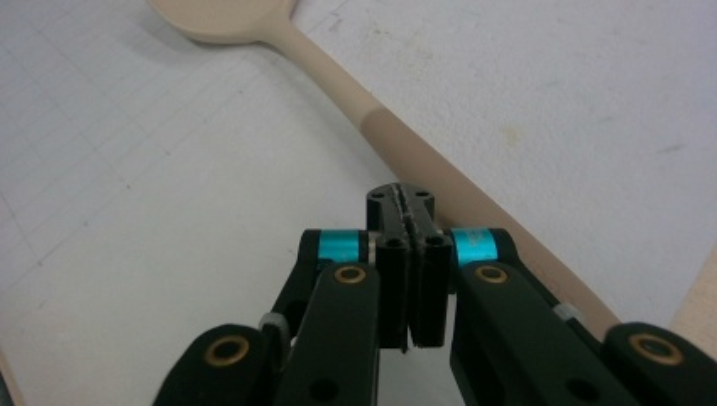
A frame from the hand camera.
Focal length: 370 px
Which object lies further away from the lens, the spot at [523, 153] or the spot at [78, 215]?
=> The spot at [78, 215], I'd say.
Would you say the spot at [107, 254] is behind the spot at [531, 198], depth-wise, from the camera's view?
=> Yes
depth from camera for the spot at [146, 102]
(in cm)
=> I'd estimate 20.4 centimeters.
